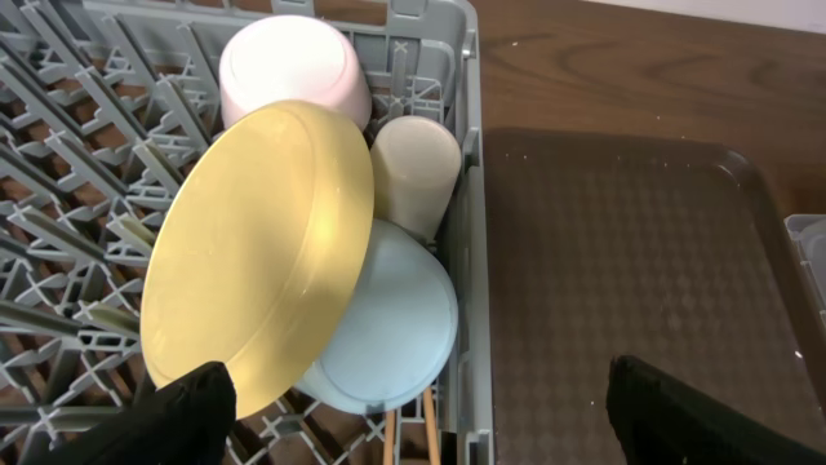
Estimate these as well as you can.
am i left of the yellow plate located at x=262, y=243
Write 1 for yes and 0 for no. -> 0
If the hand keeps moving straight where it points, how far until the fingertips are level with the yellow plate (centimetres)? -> 10.2
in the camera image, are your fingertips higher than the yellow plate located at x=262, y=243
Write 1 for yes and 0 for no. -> 0
